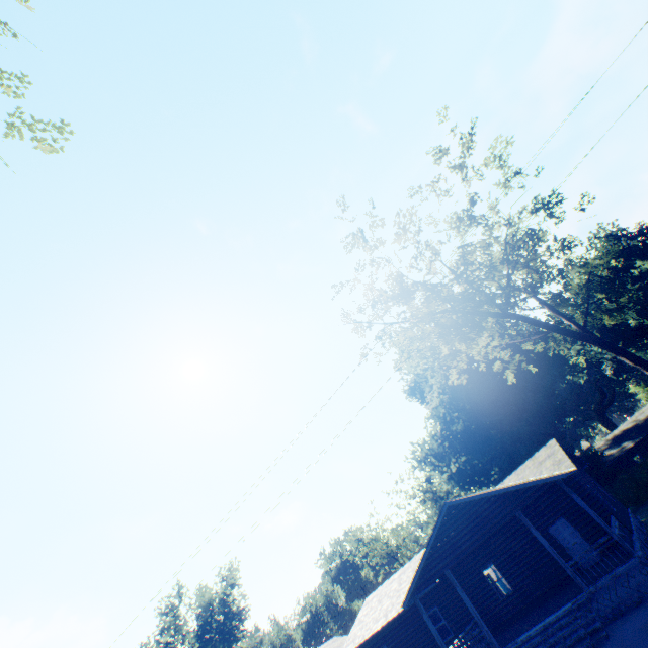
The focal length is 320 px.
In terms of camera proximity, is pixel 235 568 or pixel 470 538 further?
pixel 235 568

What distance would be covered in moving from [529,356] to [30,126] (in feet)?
170

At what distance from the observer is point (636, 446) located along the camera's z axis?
39.2 m

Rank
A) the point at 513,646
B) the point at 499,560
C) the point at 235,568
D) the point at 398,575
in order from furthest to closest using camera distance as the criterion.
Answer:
the point at 235,568, the point at 398,575, the point at 499,560, the point at 513,646

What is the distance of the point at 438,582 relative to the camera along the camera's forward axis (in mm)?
21438

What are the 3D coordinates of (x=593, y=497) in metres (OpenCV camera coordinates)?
(14.93, 9.61, 17.92)

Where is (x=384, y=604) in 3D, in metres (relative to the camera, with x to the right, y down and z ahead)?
(4.51, 21.03, 24.25)

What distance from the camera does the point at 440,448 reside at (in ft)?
126

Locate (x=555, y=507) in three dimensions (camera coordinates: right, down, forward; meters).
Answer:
(13.43, 10.67, 18.81)

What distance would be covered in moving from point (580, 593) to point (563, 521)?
15.8 feet

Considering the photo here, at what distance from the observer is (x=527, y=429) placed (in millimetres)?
35812

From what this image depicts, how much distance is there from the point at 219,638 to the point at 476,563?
76205 millimetres

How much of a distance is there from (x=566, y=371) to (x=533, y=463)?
32.0m

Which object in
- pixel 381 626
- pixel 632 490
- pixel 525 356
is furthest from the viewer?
pixel 525 356

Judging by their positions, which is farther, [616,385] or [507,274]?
[616,385]

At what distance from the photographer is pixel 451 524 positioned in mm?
17562

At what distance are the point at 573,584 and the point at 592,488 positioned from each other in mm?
6544

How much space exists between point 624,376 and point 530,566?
266ft

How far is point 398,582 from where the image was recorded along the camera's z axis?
25.6 meters

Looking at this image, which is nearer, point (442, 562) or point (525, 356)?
point (442, 562)

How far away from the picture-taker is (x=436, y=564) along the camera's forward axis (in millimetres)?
17469

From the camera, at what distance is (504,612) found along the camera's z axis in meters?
18.9

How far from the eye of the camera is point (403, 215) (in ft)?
55.3
